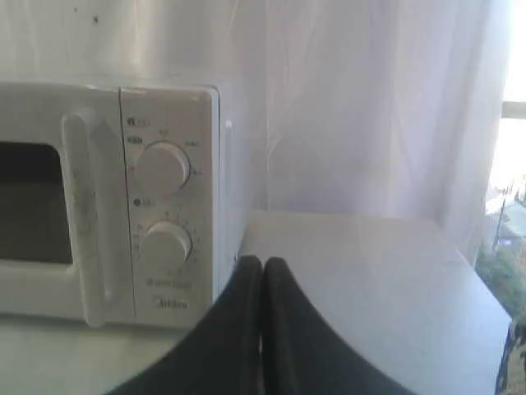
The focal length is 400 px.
depth of the white curtain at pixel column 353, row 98 = 67.5 cm
width of the dial panel in scene = 7.6 cm
the dial panel range from camera = 35.1 cm
